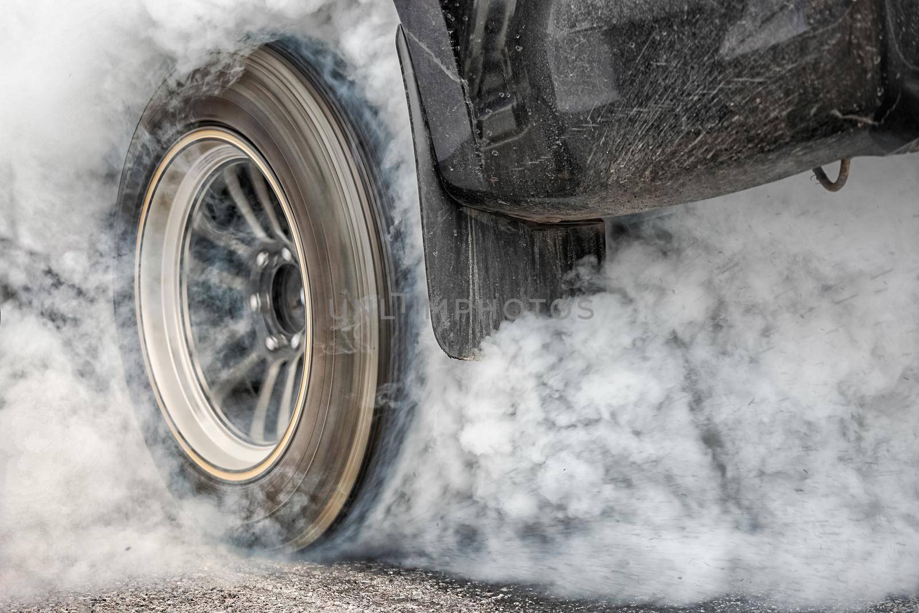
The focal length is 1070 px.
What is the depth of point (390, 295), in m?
1.139
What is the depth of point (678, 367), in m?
1.156
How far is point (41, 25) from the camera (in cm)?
151.2
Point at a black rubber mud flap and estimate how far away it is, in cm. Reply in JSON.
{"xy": [485, 250], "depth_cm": 110.4}
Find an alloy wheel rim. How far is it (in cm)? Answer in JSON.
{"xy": [223, 304], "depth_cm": 146.4}
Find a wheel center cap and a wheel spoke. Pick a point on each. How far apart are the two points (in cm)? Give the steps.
Wheel center cap: pixel (288, 299), depth ~ 144.4 cm
Wheel spoke: pixel (288, 395), depth ~ 141.4 cm
Offset across the image ~ 12.7 cm
Depth offset = 144.4 - 141.4 = 3.0 cm
Total distance = sqrt(offset across the image**2 + depth offset**2) = sqrt(12.7**2 + 3.0**2) = 13.0 cm
